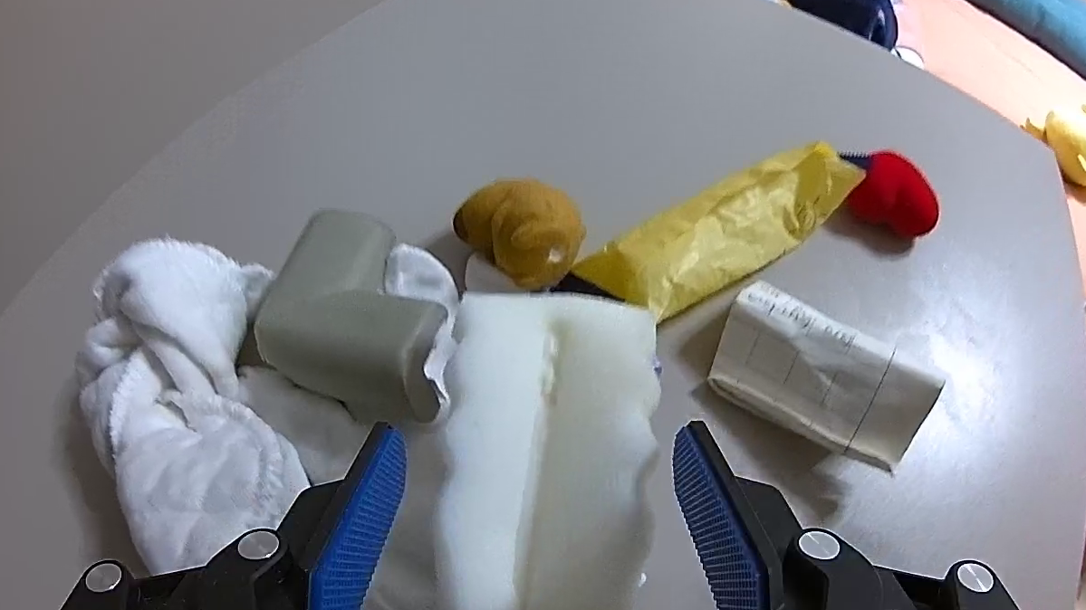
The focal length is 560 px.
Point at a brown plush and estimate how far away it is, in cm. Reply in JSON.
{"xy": [523, 222], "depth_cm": 18.5}
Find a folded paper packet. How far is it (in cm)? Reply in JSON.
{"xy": [821, 366], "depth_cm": 16.1}
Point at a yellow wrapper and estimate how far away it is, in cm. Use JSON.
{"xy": [731, 232], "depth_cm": 19.8}
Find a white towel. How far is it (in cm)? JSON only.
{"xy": [177, 403], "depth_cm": 13.2}
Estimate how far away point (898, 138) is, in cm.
27.0
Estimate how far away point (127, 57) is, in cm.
20.8
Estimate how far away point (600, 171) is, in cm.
24.1
